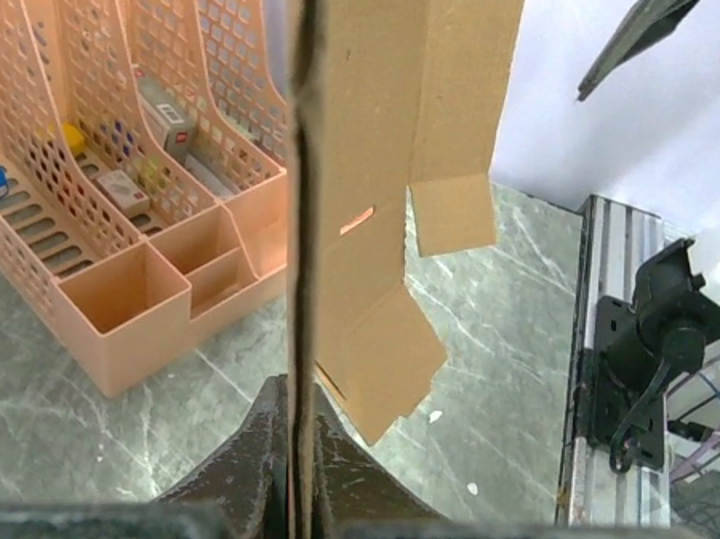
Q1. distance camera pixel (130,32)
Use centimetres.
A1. 67 centimetres

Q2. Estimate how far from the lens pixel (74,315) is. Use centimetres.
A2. 45 centimetres

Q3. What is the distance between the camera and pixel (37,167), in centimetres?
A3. 60 centimetres

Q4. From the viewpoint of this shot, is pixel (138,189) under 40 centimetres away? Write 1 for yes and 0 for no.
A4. 0

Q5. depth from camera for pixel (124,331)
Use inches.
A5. 18 inches

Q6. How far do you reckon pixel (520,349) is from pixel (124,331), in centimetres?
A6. 39 centimetres

